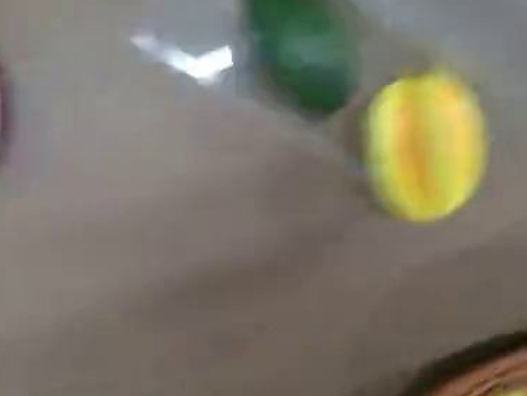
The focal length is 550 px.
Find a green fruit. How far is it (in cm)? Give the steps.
Location: (304, 41)
Opposite edges: (257, 58), (354, 34)
Span in the image = √((354 − 257)² + (58 − 34)²) = 100 px
Physical span ≈ 6.6 cm
Distance = focal length × physical span / span in the image = 550 × 6.6 / 100 = 36.3 cm
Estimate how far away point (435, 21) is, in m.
0.430
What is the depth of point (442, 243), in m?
0.474
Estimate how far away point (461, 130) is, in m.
0.362
